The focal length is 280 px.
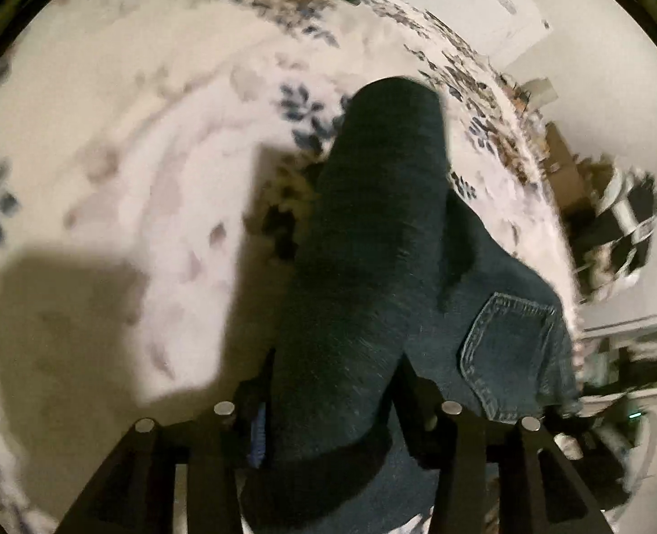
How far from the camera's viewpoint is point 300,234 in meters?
0.135

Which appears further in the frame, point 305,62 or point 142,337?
point 305,62

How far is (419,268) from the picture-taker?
0.305 feet

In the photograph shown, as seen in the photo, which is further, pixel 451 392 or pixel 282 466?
pixel 451 392

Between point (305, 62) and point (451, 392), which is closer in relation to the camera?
point (451, 392)

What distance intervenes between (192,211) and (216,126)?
53 millimetres

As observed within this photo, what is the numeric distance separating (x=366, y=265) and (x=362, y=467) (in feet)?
0.240

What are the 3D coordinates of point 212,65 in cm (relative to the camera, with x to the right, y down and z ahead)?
(-7.5, -13.2, 13.2)

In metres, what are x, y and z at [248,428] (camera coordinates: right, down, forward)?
(-0.025, 0.049, 0.071)

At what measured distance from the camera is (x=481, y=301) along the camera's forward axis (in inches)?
6.26

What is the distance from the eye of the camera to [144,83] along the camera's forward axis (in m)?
0.106

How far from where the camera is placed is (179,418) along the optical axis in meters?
0.086

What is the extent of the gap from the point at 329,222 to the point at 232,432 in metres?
0.078

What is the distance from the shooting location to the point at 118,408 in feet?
0.244

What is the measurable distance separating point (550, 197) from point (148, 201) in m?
0.767

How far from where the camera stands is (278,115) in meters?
0.147

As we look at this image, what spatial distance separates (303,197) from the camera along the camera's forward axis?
14.1cm
